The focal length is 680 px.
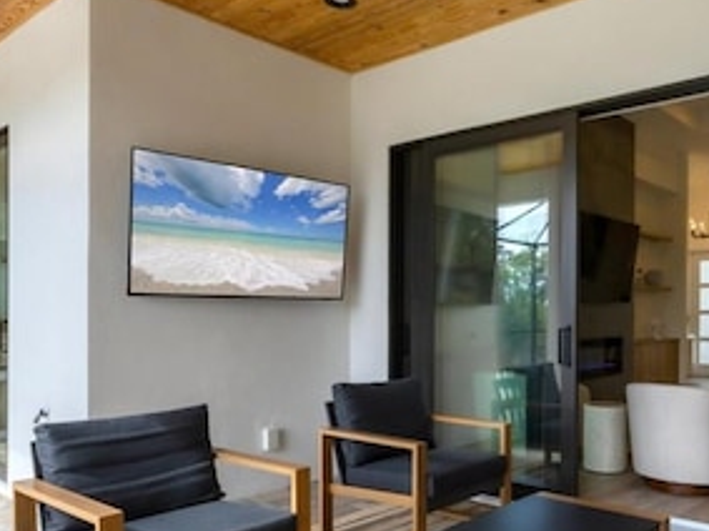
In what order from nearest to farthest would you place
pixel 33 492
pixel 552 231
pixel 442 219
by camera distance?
pixel 33 492, pixel 552 231, pixel 442 219

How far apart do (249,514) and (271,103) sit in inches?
110

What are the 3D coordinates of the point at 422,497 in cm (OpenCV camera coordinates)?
(33, 107, 307)

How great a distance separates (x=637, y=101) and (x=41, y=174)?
3.35 m

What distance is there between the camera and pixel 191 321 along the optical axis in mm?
4184

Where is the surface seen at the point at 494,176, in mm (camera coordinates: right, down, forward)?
(917, -560, 4237)

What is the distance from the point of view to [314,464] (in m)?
4.75

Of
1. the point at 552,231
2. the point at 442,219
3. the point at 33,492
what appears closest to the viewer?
the point at 33,492

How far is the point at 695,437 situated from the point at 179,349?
3.08 metres

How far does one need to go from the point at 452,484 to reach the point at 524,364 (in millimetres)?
1061

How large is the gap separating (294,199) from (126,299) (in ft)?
3.79

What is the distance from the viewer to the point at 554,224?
3821 millimetres

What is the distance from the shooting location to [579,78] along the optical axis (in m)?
3.64

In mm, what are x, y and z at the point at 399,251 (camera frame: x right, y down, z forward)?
(348, -86, 4687)

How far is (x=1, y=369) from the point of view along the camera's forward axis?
16.4ft

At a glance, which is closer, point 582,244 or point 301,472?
point 301,472

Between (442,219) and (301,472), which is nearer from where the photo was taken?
(301,472)

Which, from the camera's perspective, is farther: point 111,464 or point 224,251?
point 224,251

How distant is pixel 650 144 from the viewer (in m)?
6.41

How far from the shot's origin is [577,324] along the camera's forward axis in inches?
144

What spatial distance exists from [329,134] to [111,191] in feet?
5.23

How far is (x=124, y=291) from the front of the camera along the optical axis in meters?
3.93

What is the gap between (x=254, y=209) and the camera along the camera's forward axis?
4308 mm
